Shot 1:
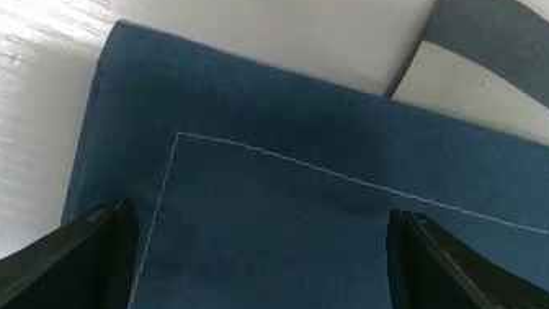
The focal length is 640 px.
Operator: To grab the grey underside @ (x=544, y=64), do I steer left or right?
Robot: Right!
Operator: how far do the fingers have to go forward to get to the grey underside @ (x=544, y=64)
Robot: Around 3.7 cm forward.
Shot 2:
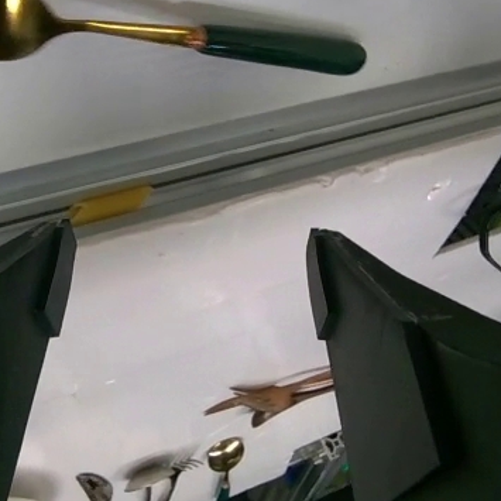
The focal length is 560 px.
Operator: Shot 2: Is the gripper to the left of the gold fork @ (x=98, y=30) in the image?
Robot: no
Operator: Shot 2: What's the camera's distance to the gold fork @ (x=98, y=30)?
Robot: Close to 17.2 cm.
